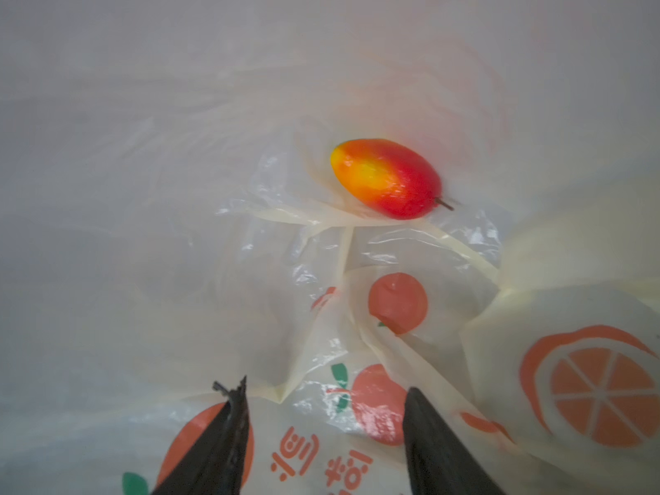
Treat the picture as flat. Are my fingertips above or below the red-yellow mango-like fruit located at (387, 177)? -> The fingertips appear below the red-yellow mango-like fruit located at (387, 177) in the picture.
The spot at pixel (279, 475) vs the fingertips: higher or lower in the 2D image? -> The spot at pixel (279, 475) is lower in the 2D image.
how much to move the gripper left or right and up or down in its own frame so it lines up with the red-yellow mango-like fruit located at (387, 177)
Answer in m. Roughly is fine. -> It's 0.04 m to the right and 0.04 m up.
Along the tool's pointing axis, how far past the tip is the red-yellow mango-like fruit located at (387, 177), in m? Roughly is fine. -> It's 0.15 m.
